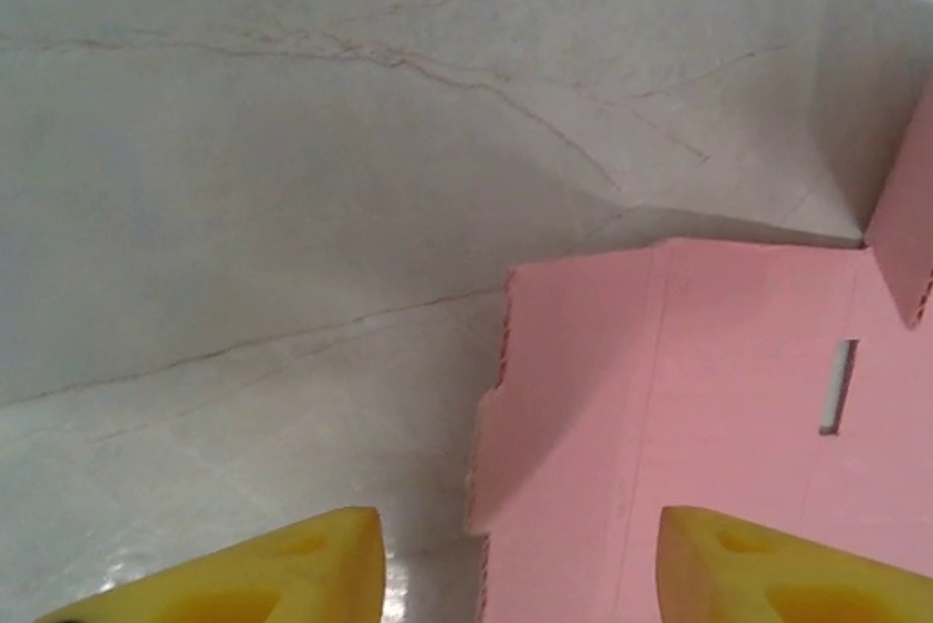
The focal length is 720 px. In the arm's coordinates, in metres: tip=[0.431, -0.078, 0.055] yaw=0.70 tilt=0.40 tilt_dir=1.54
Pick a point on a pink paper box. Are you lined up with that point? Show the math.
Pink paper box: at (672, 378)
Going straight down, the gripper lands at: (467, 452)
Error right in the image ≈ 0.039 m
Error up in the image ≈ 0.010 m
Image right, in the arm's axes = (cos(yaw), sin(yaw)) = (cos(0.70), sin(0.70)) = (0.765, 0.644)
Image up, in the arm's axes = (-sin(yaw), cos(yaw)) = (-0.644, 0.765)
Move = error right × image right + error up × image up = 0.039 × (0.765, 0.644) + 0.010 × (-0.644, 0.765) = (0.023, 0.033) m
New position = tip + move = (0.431, -0.078) + (0.023, 0.033) = (0.454, -0.045) m
Length of the move = √(0.023² + 0.033²) = 0.040 m
Lined up (within 0.02 m)? 0.040 ≥ 0.02, so no
